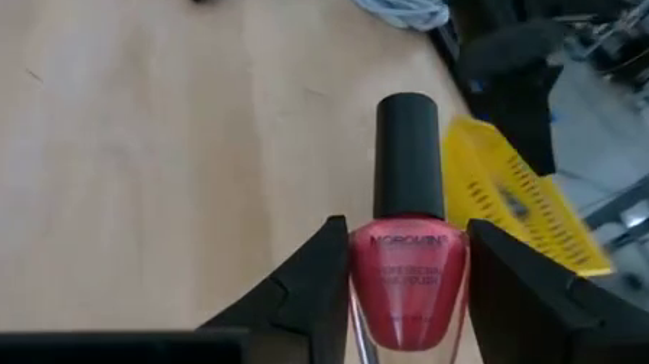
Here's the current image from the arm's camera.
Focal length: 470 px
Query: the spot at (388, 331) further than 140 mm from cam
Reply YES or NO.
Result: NO
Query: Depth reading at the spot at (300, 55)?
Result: 415 mm
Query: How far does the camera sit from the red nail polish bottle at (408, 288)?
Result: 90 mm
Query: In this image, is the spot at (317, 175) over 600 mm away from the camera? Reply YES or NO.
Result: NO
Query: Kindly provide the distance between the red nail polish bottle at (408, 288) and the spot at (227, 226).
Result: 184 mm
